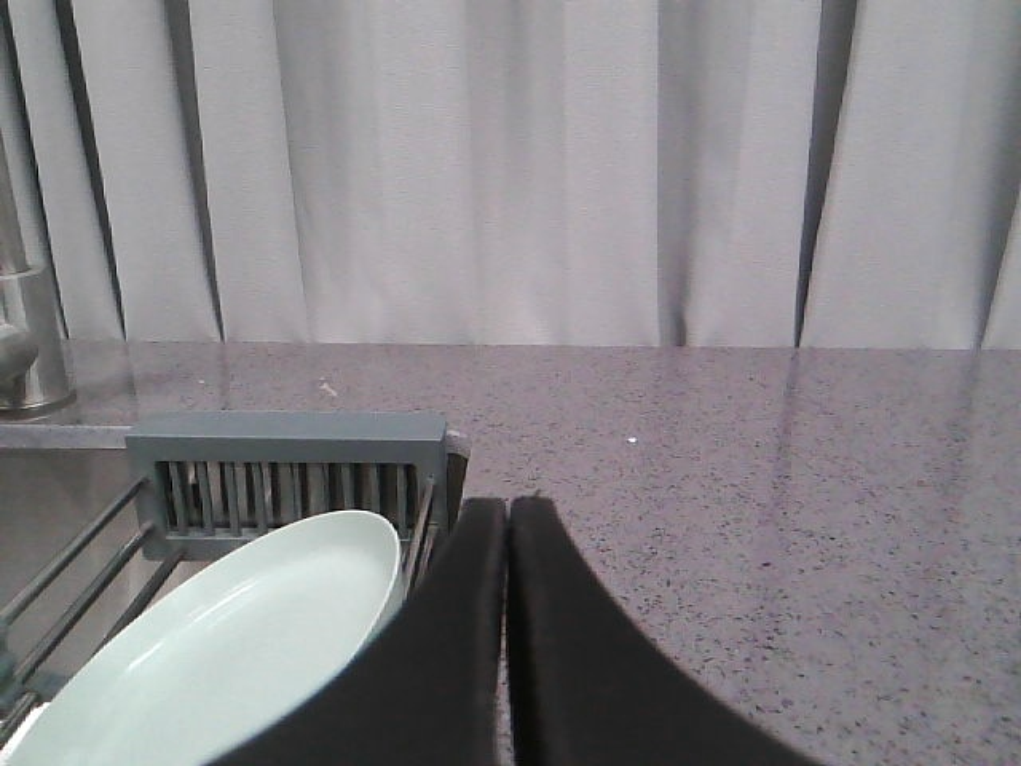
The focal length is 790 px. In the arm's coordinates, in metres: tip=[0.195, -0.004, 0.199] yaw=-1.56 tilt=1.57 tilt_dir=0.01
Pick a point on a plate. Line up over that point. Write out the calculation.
Plate: at (208, 656)
Going straight down, the gripper lands: below the picture
Gap right in the picture ≈ -0.136 m
Gap up in the picture ≈ 0.187 m
Picture right, in the arm's axes = (cos(yaw), sin(yaw)) = (cos(-1.56), sin(-1.56)) = (0.011, -1.000)
Picture up, in the arm's axes = (-sin(yaw), cos(yaw)) = (1.000, 0.011)
Move = gap right × picture right + gap up × picture up = -0.136 × (0.011, -1.000) + 0.187 × (1.000, 0.011) = (0.186, 0.138) m
Goal = tip + move = (0.195, -0.004) + (0.186, 0.138) = (0.381, 0.134) m
Distance to move = √(0.186² + 0.138²) = 0.232 m
Lined up to begin with (within 0.02 m)? 0.232 ≥ 0.02, so no
